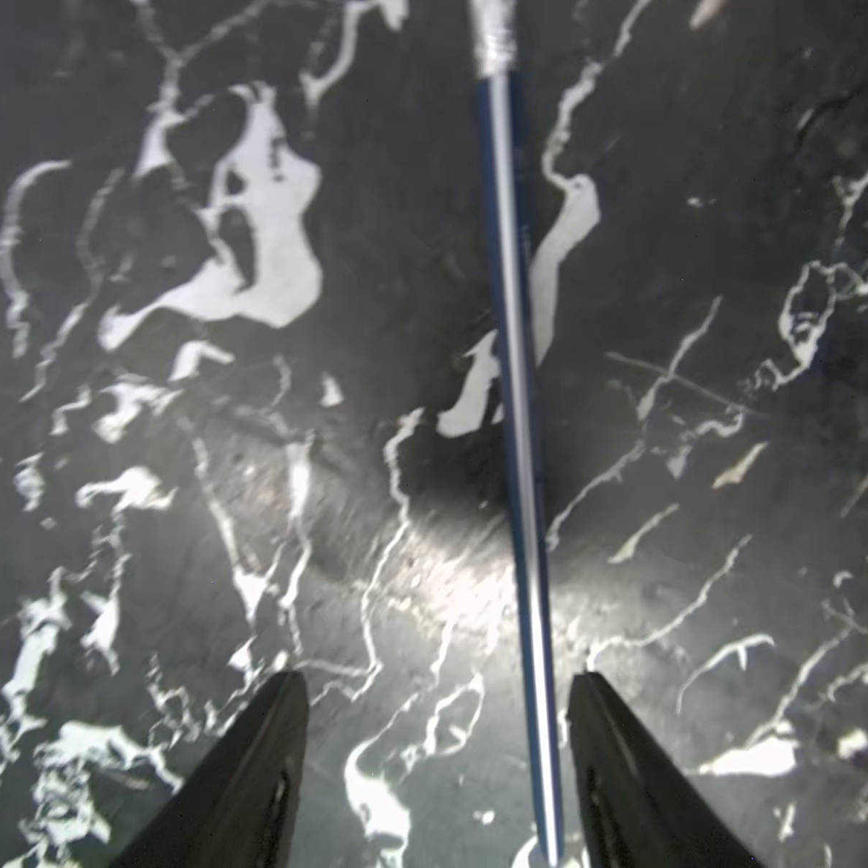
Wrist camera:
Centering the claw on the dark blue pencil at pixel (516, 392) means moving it 15 mm to the right and 50 mm up.
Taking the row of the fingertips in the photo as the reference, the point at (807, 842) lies below it.
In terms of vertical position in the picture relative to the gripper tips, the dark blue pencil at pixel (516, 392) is further up.
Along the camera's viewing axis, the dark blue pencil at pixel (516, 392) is 96 mm out.
